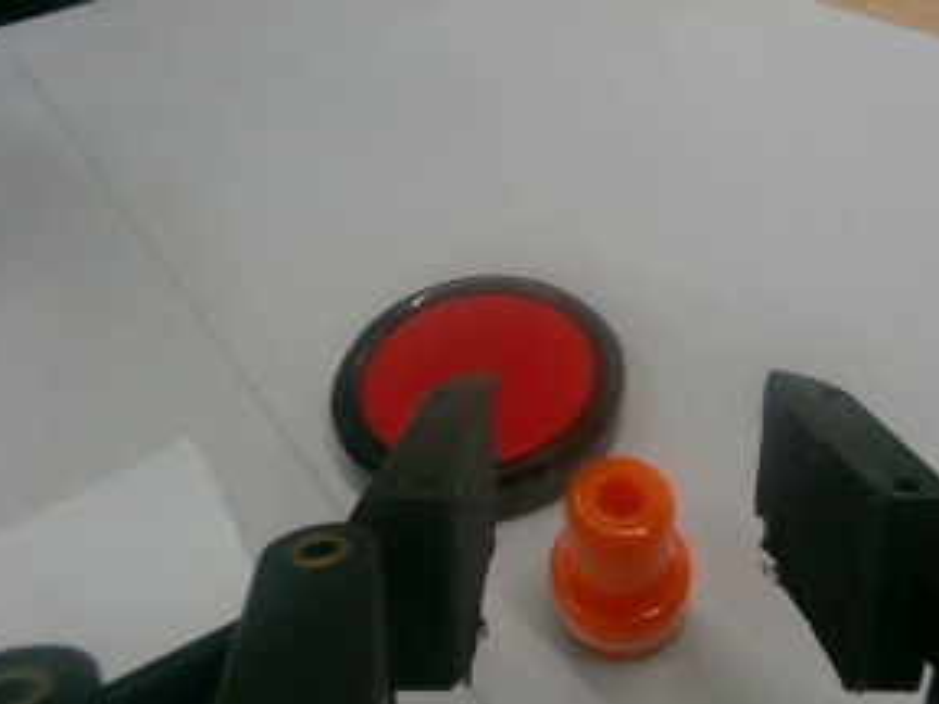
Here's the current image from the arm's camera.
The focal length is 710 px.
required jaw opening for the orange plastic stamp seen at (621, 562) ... 1.0 inches
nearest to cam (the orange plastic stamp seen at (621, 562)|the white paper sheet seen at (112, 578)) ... The orange plastic stamp
